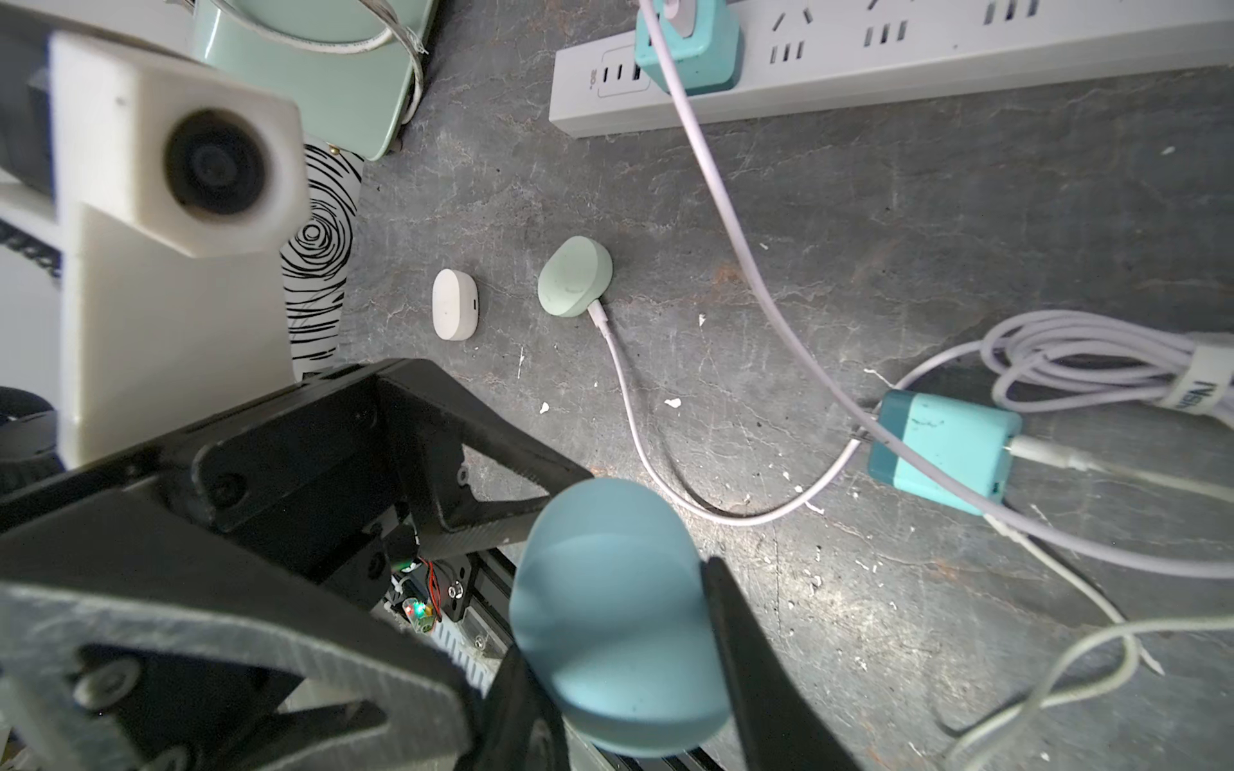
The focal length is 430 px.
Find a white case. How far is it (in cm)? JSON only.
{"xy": [456, 304], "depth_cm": 40.1}
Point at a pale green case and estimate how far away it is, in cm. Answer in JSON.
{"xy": [575, 275], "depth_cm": 32.7}
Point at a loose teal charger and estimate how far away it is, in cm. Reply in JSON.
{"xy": [941, 451], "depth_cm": 19.2}
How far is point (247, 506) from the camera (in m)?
0.092
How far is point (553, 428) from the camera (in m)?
0.340
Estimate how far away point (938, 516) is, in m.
0.216
